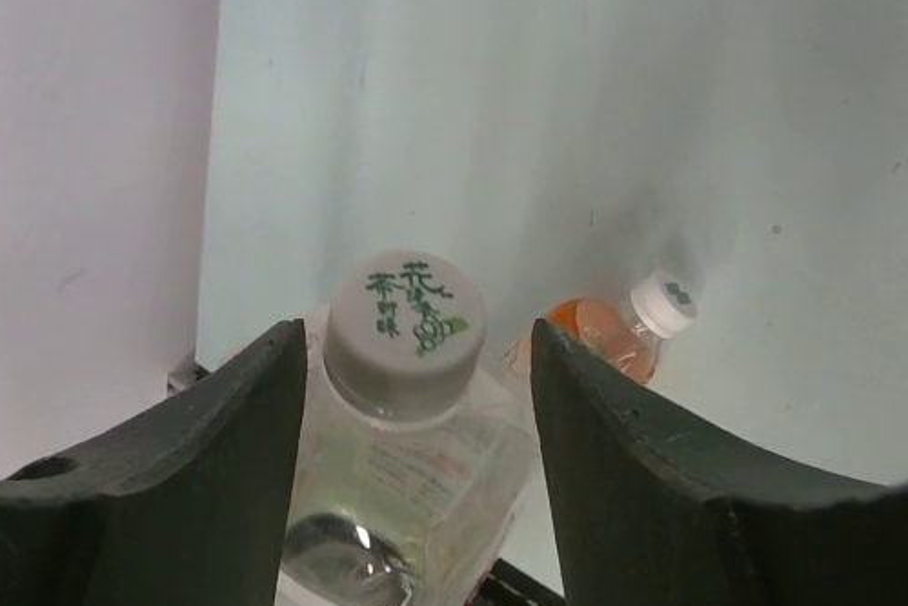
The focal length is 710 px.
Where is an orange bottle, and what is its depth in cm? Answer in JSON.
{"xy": [623, 330], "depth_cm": 37.0}
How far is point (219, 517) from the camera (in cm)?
9.0
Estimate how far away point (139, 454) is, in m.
0.081
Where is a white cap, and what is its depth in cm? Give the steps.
Pixel: (663, 303)
Edges: (646, 281), (682, 329)
Size in pixels = √((682 - 646)² + (329 - 281)²) = 60 px
Actual size ≈ 2.9 cm
Distance from the camera = focal length · actual size / size in pixels = 710 · 2.9 / 60 = 34.3 cm
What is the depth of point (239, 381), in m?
0.108
